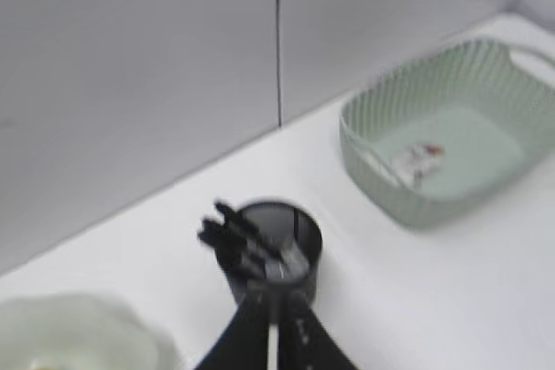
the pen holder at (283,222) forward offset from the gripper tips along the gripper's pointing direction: 23.6 centimeters
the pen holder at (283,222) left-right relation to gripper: right
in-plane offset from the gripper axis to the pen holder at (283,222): right 1.3 centimeters; down 6.9 centimeters
